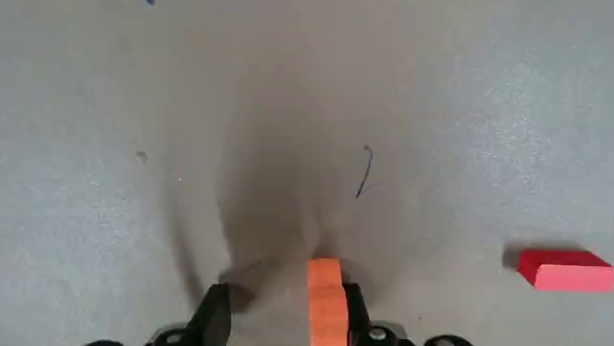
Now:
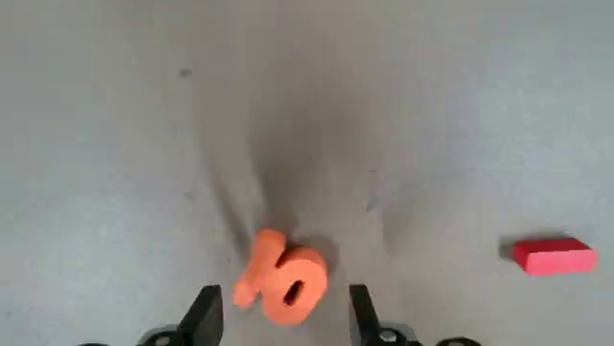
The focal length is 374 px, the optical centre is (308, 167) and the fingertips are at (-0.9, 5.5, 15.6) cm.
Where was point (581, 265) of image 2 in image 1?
[596, 282]
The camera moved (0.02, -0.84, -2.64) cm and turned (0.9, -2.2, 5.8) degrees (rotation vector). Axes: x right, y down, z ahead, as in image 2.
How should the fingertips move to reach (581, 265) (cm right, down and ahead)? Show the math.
Same point in image 1: (596, 282)
Lens distortion: small
Corrected for the turn = (596, 282) rotated by (-0.9, 2.2, -5.8) degrees = (632, 261)
Parallax in x = 632 − 581 = 51 px
Pixels from centre = 632 − 308 = 324 px
Depth = (focal length × move right − pixels from centre × move ahead) / parallax = (374 × 0.02 − 324 × (-2.64)) / 51 = (7.48 − (-855.36)) / 51 = 862.84 / 51 = 16.9 cm
Right of the camera ≈ 12.5 cm
Down from the camera ≈ 4.5 cm
From the fingertips = (right, down, depth) − fingertips = (12.5, 4.5, 16.9) − (-0.9, 5.5, 15.6) = (13.4, -1.0, 1.3) cm
Between the fingers? no
